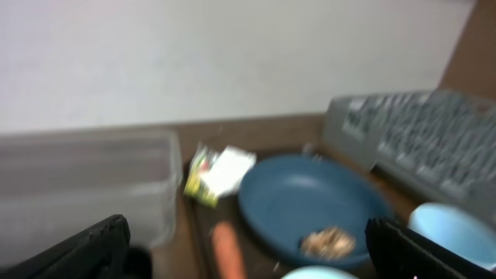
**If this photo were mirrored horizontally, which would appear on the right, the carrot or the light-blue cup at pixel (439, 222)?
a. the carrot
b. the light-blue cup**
a.

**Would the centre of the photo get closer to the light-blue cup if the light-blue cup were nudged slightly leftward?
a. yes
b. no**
a.

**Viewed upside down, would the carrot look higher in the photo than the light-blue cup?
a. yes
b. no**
a.

